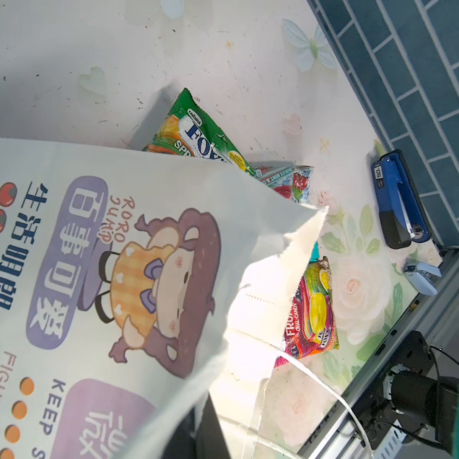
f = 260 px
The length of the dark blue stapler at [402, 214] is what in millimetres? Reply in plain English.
I'd say 152 millimeters.
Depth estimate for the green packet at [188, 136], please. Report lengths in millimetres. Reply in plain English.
Approximately 311 millimeters.
